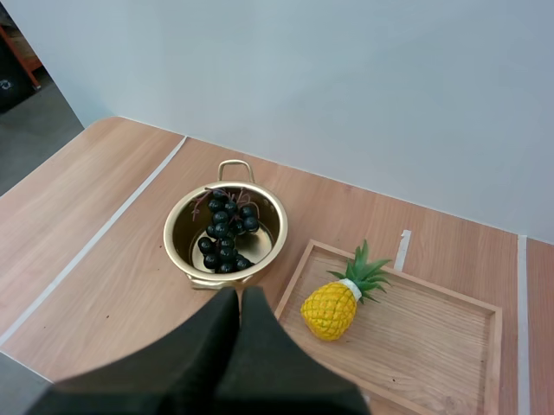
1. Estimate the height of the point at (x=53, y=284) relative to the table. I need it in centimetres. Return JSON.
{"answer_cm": 0.0}
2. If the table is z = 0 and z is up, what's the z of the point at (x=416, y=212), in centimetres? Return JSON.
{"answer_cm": 0.0}
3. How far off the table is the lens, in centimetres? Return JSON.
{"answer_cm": 43.6}
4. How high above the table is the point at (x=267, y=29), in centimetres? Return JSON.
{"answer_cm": 24.3}
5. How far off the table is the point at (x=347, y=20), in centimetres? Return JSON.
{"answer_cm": 26.9}
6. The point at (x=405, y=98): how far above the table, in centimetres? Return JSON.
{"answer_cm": 18.5}
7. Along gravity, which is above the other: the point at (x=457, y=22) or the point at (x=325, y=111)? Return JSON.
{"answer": "point at (x=457, y=22)"}
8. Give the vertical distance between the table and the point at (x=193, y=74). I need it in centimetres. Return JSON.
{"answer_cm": 14.7}
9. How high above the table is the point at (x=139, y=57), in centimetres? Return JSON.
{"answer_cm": 15.9}
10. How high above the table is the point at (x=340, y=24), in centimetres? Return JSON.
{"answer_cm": 26.3}
